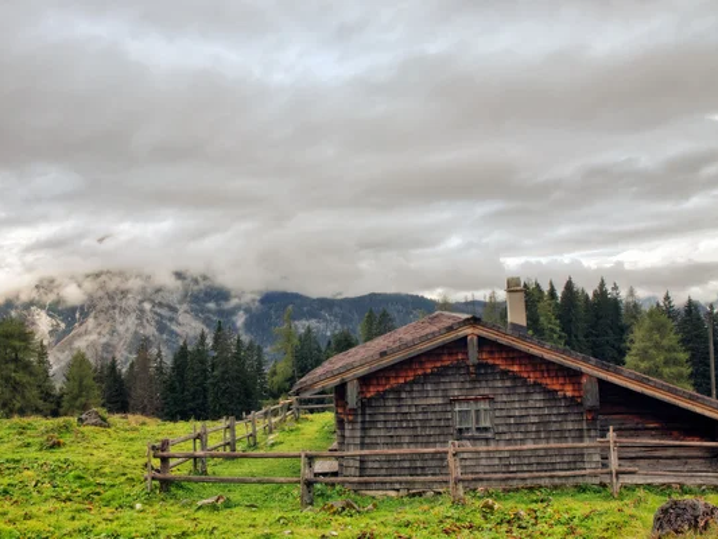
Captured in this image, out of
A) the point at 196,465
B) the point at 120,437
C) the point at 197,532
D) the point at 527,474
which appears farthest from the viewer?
the point at 120,437

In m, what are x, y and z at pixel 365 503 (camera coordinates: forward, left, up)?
(15.76, -0.18, -6.02)

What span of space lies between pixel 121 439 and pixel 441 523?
18.7m

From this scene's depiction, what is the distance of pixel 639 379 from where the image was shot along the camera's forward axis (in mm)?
16654

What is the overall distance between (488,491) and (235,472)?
8.83 meters

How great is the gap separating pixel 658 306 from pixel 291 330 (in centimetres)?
4340

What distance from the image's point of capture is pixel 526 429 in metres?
17.4

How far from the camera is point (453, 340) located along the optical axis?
57.7 feet

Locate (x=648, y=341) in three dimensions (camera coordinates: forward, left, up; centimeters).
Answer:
(6217, -2964, -740)

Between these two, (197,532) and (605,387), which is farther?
(605,387)

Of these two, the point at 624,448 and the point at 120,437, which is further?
the point at 120,437

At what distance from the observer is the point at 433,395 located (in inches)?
697

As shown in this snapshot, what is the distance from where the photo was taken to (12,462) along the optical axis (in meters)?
18.9

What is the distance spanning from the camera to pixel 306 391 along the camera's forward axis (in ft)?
58.6

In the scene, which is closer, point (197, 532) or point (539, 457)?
point (197, 532)

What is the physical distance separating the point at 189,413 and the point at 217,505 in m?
63.0

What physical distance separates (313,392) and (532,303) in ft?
207

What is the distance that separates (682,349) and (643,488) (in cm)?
5321

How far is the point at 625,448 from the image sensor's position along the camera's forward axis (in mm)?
17574

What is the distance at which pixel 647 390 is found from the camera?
16.7 metres

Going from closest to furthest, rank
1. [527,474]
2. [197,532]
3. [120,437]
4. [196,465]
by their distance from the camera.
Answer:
[197,532]
[527,474]
[196,465]
[120,437]

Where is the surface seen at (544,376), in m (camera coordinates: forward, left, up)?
(17.48, -5.33, -3.08)

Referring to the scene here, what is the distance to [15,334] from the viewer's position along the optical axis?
5237 cm
